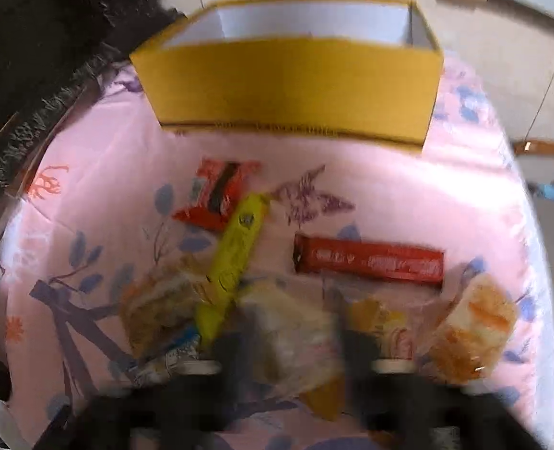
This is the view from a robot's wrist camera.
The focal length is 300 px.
> Give me the range from the camera to the long red bar at pixel (x=369, y=259). Report lengths in cm. Just the number.
21.2
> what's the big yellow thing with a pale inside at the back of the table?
an open box
> Distance from camera: which is greater, the yellow-green bar at pixel (x=234, y=259) or the orange-and-white packet at pixel (x=472, y=331)?
yellow-green bar
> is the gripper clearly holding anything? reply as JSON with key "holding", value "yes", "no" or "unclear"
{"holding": "unclear"}
> distance from camera to the red wrapper at pixel (x=218, y=197)? Report lengths in cm. Just the number.
25.7
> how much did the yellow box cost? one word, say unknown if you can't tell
Unknown
